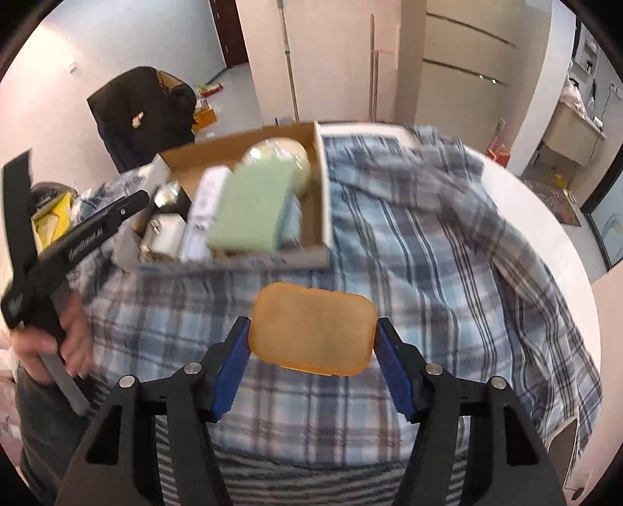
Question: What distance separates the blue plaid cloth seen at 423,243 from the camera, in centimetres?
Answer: 22.8cm from the camera.

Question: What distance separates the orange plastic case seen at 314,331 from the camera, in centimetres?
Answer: 10.8cm from the camera.

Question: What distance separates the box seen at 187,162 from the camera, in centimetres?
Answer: 30.1cm from the camera.

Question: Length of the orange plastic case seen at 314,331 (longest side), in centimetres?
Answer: Approximately 5.9cm.

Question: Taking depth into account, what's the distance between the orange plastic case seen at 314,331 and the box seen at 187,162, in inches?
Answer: 12.6in

